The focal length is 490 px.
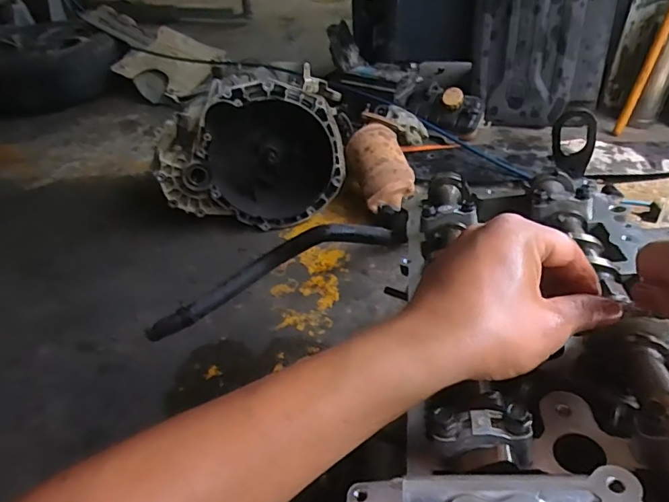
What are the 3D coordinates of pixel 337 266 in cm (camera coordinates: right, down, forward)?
(0.7, 3.7, 113.4)

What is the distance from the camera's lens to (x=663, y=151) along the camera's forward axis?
1.373 meters

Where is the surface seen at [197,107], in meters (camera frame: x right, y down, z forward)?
(-0.317, -0.332, 1.127)

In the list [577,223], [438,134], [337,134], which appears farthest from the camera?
[438,134]

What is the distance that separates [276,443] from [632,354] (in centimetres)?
20.9

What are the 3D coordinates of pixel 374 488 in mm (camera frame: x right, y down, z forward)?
(21, 125, 257)

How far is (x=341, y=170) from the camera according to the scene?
118.3 centimetres

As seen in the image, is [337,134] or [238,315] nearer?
[238,315]

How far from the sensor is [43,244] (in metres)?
1.250

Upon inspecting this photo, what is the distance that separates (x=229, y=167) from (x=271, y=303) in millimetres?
339

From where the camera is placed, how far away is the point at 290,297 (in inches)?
41.50

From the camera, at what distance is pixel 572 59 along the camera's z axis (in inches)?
56.35

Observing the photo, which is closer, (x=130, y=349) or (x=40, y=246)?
(x=130, y=349)

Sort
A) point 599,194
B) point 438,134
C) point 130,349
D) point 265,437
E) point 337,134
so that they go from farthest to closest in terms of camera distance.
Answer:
point 438,134 > point 337,134 > point 130,349 > point 599,194 > point 265,437

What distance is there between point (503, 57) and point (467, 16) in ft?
0.606

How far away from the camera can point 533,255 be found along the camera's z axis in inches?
10.23

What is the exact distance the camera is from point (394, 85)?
149.9 centimetres

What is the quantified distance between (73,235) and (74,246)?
0.110ft

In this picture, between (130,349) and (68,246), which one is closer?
(130,349)

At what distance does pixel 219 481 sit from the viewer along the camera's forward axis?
0.730ft

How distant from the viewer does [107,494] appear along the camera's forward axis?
0.703 feet

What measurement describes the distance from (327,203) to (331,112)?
220 mm

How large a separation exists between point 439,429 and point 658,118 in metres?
1.694
